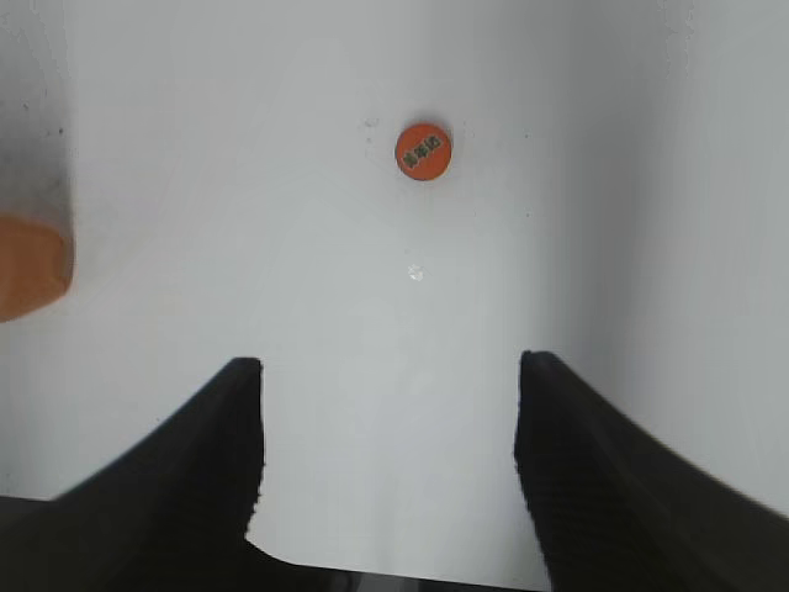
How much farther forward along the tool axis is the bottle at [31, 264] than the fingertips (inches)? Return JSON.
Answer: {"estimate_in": 8.2}
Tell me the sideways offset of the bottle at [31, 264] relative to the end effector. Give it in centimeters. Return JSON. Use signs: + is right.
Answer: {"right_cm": -19.1}
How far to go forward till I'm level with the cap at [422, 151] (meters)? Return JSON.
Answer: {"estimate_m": 0.197}
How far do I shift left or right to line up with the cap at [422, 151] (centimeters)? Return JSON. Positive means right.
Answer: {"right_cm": 1.9}
